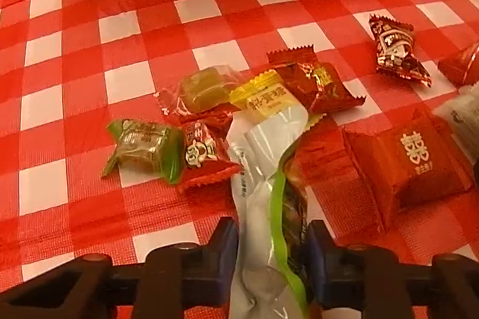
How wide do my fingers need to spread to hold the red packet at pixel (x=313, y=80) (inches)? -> My estimate is 1.0 inches.
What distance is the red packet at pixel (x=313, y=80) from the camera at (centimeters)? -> It's 20.7 centimeters away.
